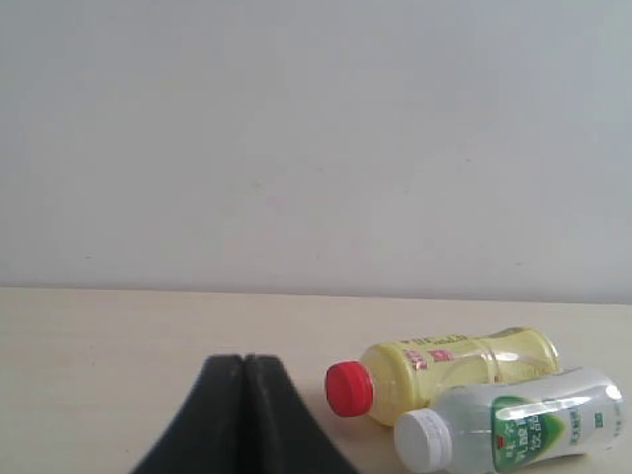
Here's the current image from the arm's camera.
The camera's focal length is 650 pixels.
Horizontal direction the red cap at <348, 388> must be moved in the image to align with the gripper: left.
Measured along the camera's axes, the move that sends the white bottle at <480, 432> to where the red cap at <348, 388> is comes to 7.8 cm to the left, 1.5 cm up and 5.5 cm forward.
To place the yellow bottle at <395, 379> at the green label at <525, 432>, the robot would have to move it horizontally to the right in the image.
